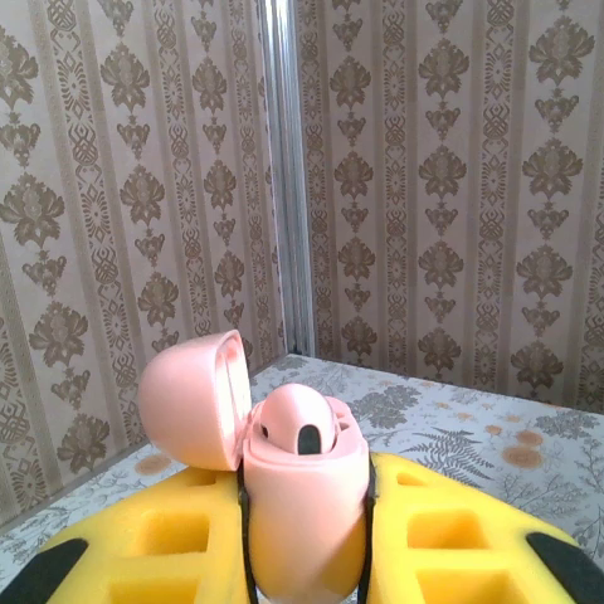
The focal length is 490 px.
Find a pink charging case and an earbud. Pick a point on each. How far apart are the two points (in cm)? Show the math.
Pink charging case: at (301, 447), depth ≈ 7.4 cm
Earbud: at (298, 420), depth ≈ 7.4 cm
Offset across the image ≈ 0.4 cm
Depth offset = 7.4 − 7.4 = 0.0 cm
Straight-line distance = √(offset across the image² + depth offset²) = √(0.4² + 0.0²) = 0.4 cm
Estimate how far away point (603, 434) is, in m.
0.556
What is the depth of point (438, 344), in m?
0.770
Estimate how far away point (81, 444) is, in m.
0.573
